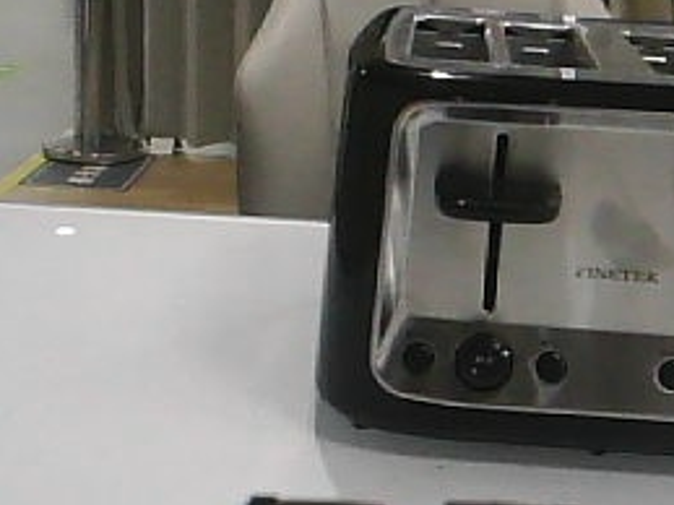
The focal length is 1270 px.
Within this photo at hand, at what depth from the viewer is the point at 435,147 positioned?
21.49 inches

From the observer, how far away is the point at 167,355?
0.683 metres

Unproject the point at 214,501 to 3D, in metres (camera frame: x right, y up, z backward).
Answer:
(-0.051, -0.104, -0.535)

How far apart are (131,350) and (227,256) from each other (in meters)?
0.170

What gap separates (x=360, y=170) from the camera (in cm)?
55.6

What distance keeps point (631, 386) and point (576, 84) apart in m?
0.136

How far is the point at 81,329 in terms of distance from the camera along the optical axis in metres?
0.715

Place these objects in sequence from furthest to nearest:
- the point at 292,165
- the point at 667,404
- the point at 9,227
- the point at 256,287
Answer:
the point at 292,165 → the point at 9,227 → the point at 256,287 → the point at 667,404

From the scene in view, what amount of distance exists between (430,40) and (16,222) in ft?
1.172

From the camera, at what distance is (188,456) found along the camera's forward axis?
573mm

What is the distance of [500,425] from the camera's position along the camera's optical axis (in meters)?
0.570

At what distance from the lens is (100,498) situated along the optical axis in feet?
1.755

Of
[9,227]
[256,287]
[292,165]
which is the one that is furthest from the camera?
[292,165]

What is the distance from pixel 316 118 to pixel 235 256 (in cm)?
57.8

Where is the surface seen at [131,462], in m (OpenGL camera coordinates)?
(-0.090, -0.092, -0.566)

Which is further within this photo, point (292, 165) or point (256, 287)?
point (292, 165)

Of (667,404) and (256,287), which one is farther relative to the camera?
(256,287)

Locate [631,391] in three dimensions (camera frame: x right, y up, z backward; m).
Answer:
(0.131, -0.062, -0.561)

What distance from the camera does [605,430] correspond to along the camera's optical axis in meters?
0.566

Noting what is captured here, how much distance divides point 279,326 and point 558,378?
214 mm

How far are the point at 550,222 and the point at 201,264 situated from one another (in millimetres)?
346

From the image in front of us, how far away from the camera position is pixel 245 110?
1.359 metres
